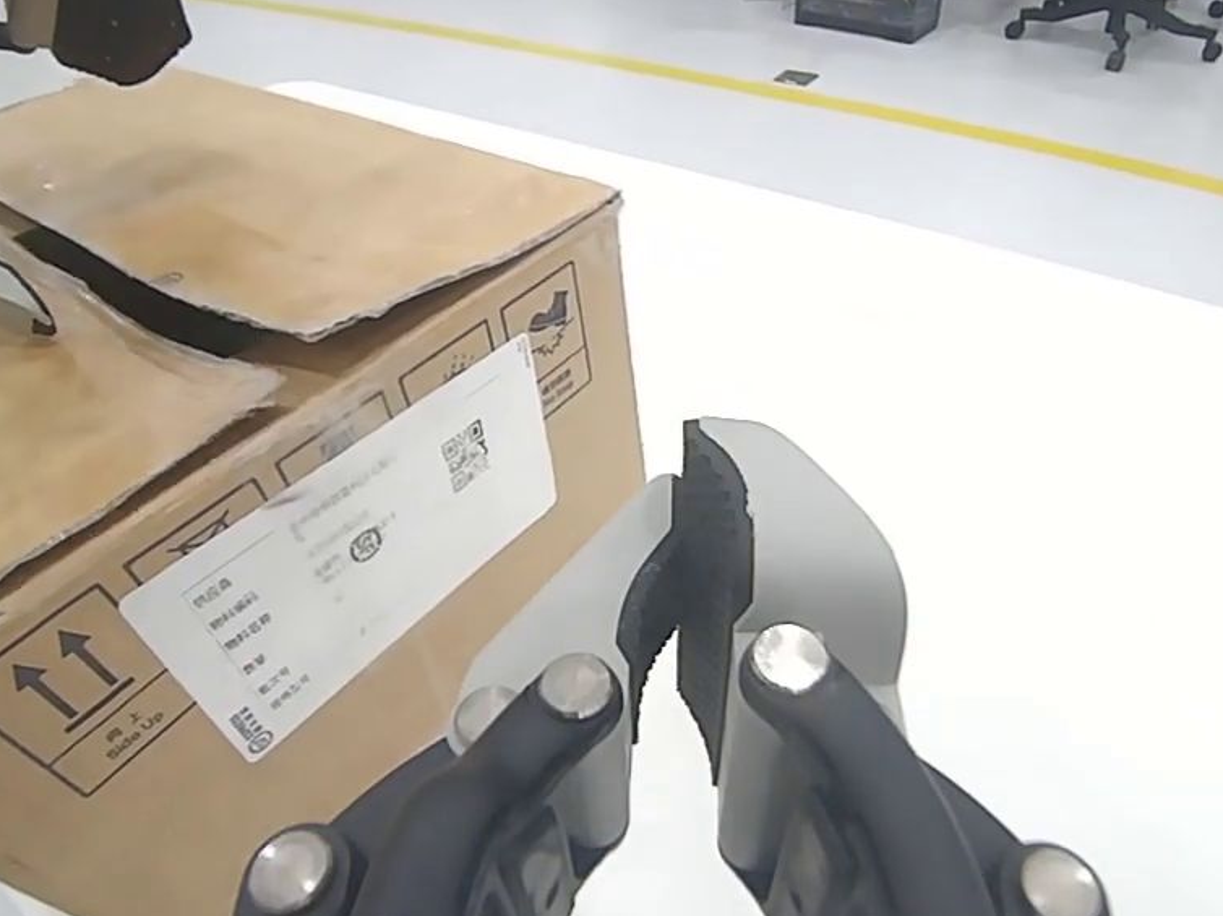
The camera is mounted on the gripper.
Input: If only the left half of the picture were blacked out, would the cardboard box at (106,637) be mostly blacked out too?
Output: yes
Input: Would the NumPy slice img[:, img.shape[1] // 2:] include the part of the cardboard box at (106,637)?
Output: no
